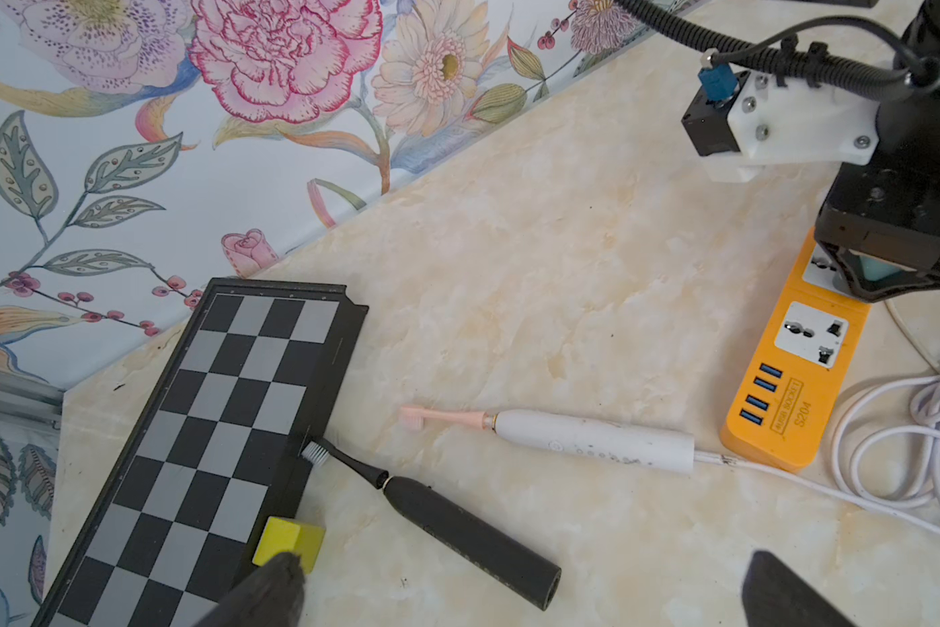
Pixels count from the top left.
Question: In a 1x2 grid whose cells are indexed by decreasing x, which cell contains the black-and-grey checkered board at pixel (x=165, y=554), column 0 or column 1?
Answer: Column 1.

Question: Which of the image's two halves, left or right, should you print if you want the orange power strip in the print?
Answer: Right.

Question: Suppose you stand behind the camera facing the same way. Which shoulder, left or right, is the orange power strip closer to?
Answer: Right.

